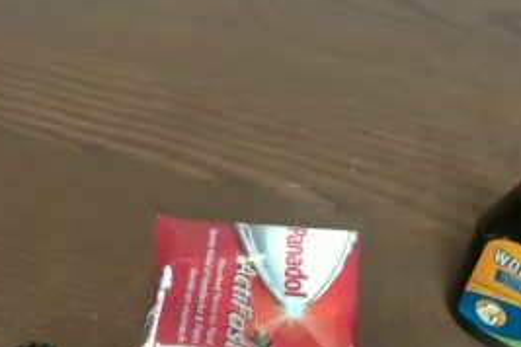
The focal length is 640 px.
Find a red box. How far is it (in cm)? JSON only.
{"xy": [250, 332], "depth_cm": 23.3}
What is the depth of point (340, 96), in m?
0.404
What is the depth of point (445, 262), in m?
0.315
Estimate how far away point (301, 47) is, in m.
0.440
